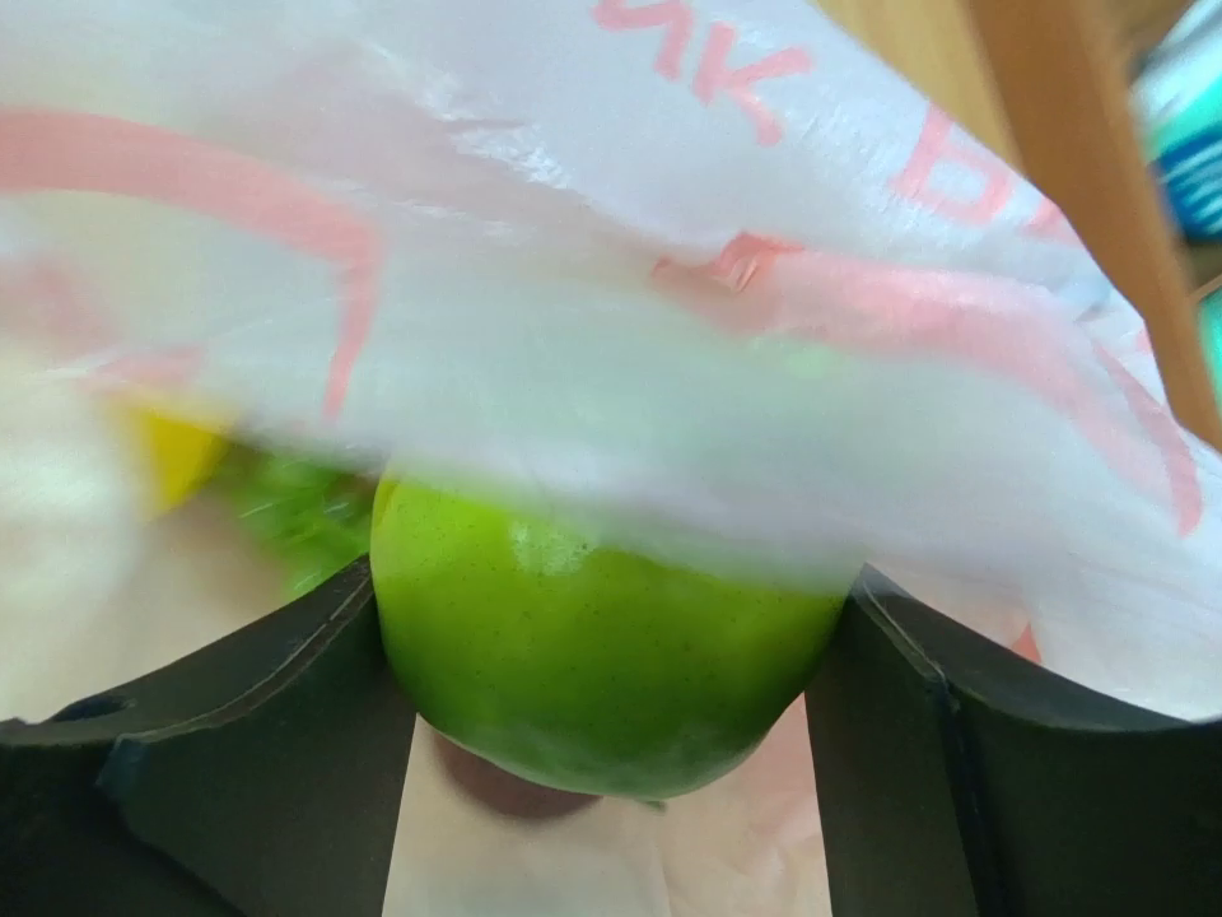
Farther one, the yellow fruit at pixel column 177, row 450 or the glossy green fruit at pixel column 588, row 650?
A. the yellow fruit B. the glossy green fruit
A
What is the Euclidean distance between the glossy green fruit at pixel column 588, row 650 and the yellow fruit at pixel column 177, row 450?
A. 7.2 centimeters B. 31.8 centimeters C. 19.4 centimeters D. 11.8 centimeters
C
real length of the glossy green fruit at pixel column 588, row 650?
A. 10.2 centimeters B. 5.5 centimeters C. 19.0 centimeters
B
